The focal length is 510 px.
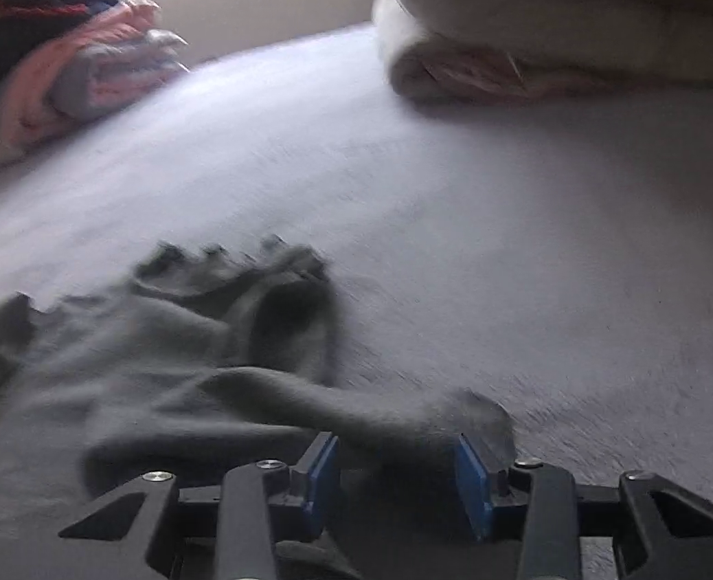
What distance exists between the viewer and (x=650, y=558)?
2.19 inches

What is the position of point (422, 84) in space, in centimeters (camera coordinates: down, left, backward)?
(-25.2, -7.7, -58.9)

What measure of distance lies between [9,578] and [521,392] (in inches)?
8.04

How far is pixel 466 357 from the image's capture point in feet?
0.784

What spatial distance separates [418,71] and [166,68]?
41.49 inches

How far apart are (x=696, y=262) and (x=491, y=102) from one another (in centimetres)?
36.4

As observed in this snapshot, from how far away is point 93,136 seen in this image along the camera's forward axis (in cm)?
100.6

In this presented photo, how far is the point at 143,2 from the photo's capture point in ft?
3.980

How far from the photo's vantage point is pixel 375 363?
249mm

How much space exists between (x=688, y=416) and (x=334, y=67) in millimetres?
882

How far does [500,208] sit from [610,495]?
0.288 meters

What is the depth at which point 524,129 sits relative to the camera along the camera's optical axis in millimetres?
465

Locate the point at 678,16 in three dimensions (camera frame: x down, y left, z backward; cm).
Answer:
(-35.9, -39.9, -48.6)

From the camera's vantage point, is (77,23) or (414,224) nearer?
(414,224)

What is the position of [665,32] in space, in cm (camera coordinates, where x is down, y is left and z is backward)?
(-32.9, -37.4, -49.2)

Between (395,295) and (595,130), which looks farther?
(595,130)

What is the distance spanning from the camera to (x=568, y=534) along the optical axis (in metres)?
0.067

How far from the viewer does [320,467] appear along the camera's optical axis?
4.18 inches

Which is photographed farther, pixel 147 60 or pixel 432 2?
pixel 147 60

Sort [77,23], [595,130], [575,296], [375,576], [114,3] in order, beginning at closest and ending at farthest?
[375,576] → [575,296] → [595,130] → [77,23] → [114,3]

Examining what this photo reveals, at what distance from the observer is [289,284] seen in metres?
0.283

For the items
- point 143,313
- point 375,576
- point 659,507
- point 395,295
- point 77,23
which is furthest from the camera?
point 77,23

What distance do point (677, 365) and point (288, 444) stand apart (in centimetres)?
17.5
